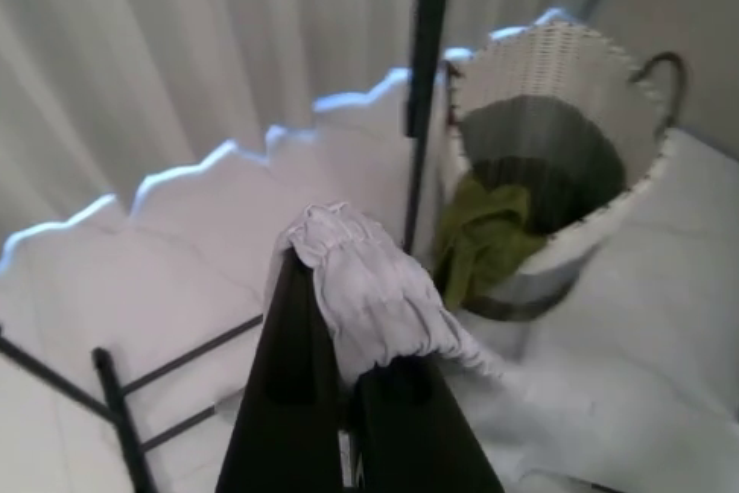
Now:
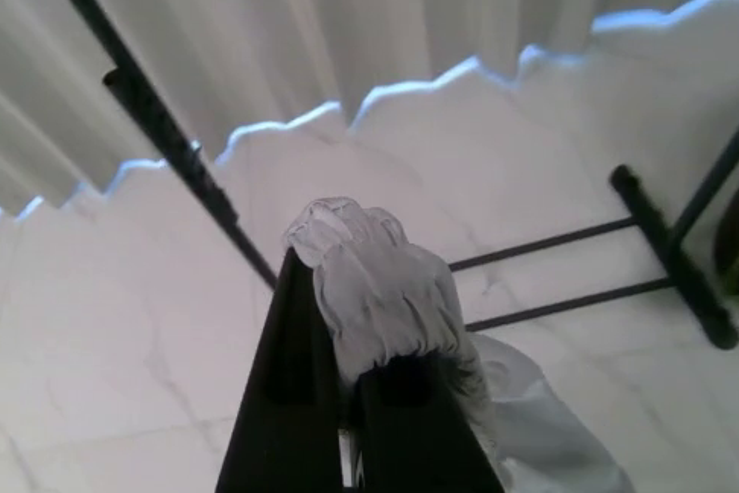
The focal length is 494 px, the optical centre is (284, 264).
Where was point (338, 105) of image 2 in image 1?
[114, 197]
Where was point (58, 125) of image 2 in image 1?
out of view
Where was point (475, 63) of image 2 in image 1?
[231, 145]
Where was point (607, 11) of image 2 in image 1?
[322, 95]
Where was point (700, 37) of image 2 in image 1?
[390, 110]
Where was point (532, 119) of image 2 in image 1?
[287, 186]
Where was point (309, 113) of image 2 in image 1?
[86, 209]
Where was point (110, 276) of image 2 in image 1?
out of view
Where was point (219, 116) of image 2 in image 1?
out of view
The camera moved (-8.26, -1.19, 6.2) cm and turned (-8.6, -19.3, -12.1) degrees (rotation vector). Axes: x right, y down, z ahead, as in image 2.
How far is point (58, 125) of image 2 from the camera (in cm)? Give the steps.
Same point in image 1: out of view, so can't triangulate
Estimated depth: about 137.4 cm
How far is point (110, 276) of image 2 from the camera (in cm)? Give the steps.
Same point in image 1: out of view, so can't triangulate
Estimated depth: about 137.4 cm
